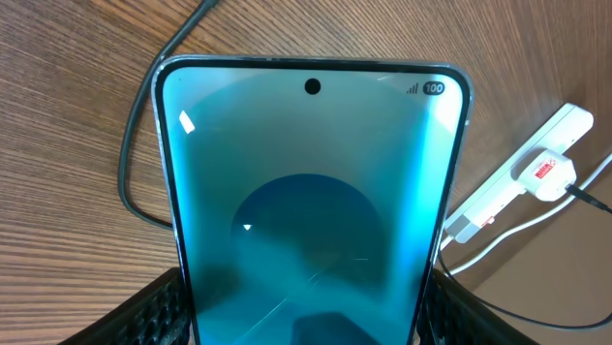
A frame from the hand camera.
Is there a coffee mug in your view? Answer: No, I don't see a coffee mug.
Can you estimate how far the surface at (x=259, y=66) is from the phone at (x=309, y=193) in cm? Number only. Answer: 3
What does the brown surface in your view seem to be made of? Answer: Wood or wood-look material
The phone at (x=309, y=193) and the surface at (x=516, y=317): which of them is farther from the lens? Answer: surface at (x=516, y=317)
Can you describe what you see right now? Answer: A phone with a blue-green screen is held up close between black gripper fingers, above a brown wood-grain surface with a black cable on the left and a white power strip with a plug in it on the right.
